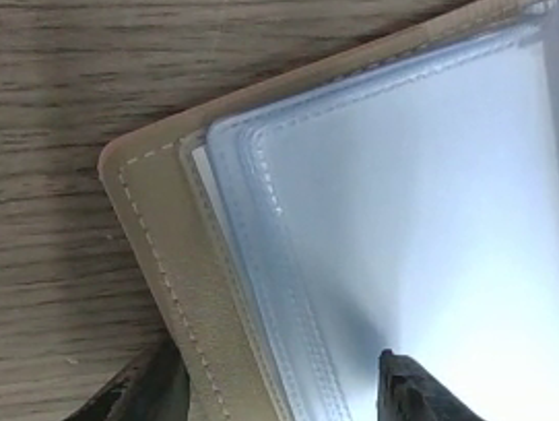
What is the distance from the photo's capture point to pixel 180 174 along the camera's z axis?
13.5cm

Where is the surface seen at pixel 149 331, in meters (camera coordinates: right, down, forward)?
(-0.024, 0.022, 0.146)

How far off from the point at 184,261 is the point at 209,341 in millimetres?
17

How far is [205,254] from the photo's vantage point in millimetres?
141

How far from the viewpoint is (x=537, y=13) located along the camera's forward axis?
0.142m

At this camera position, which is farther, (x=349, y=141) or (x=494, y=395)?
(x=494, y=395)

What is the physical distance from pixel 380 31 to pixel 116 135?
4.7cm

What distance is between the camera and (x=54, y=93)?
0.128 m

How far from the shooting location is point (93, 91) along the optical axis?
0.424ft

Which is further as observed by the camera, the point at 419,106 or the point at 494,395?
the point at 494,395

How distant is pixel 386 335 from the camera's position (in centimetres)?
15.4

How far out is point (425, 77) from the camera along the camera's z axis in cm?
14.0

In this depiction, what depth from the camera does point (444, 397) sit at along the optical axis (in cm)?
11.5

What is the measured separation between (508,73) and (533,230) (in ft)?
0.102

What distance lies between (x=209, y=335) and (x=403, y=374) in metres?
0.038

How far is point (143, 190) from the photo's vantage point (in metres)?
0.135

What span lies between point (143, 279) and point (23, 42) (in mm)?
44

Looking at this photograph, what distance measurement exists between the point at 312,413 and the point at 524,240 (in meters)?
0.053

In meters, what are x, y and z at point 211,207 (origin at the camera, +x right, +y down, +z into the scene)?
(-0.011, 0.000, 0.138)

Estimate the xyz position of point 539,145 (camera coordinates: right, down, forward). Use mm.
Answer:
(48, -12, 149)
